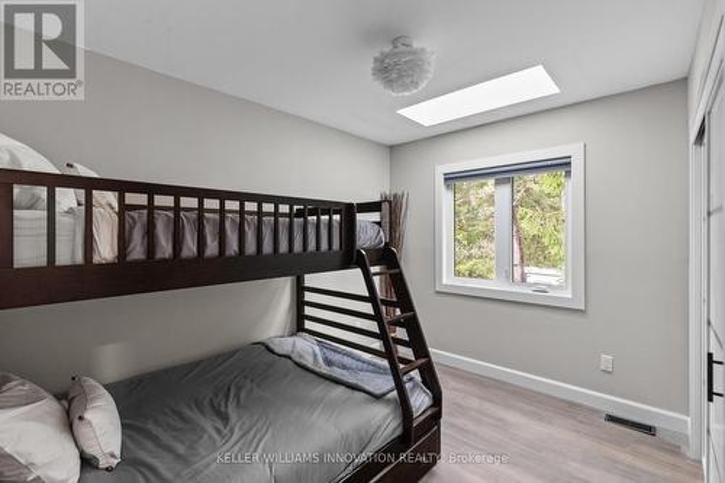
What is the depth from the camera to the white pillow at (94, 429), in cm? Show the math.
Edges: (84, 376), (107, 470)
Actual span across the view ≈ 36.9 cm
Span in pixels = sqrt((107 - 84)^2 + (470 - 376)^2) = 97 px
Focal length ≈ 340 px
Depth = focal length * actual span / span in pixels = 340 * 36.9 / 97 = 129.3 cm
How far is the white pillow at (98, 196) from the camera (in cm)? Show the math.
Edges: (68, 162), (114, 211)
Actual span across the view ≈ 27.9 cm
Span in pixels = sqrt((114 - 68)^2 + (211 - 162)^2) = 67 px
Depth = focal length * actual span / span in pixels = 340 * 27.9 / 67 = 141.6 cm
